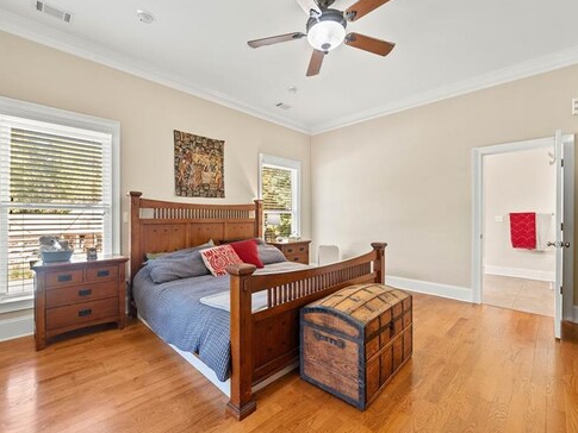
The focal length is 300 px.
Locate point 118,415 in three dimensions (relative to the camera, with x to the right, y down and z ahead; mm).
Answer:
(-1030, 1210, 1723)

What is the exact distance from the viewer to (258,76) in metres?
3.89

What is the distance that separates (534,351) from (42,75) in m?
5.30

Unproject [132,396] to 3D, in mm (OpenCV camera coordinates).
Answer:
(-1044, 1212, 1914)

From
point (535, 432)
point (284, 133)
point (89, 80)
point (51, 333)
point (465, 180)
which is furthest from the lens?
point (284, 133)

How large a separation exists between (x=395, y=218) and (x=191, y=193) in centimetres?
319

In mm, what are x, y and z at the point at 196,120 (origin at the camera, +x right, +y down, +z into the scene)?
(-1289, -1317, 4144)

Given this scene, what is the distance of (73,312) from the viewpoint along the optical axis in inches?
109

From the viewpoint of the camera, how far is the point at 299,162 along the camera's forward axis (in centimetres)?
578

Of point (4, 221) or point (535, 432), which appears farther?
point (4, 221)

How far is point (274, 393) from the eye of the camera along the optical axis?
1.96m

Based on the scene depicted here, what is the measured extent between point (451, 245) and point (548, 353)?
1.86 metres

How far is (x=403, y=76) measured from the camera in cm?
393

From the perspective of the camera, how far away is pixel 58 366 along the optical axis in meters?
2.27

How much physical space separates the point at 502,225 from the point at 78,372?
7214 mm

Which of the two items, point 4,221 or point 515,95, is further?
point 515,95

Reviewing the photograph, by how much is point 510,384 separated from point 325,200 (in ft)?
13.5

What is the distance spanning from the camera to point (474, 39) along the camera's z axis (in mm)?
3157

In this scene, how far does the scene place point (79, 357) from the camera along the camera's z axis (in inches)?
95.5

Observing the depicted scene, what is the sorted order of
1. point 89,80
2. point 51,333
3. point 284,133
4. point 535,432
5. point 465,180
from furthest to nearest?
1. point 284,133
2. point 465,180
3. point 89,80
4. point 51,333
5. point 535,432

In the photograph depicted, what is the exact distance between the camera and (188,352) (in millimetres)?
2210

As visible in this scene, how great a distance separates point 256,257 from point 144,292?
1306 millimetres

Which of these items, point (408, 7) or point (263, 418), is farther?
point (408, 7)
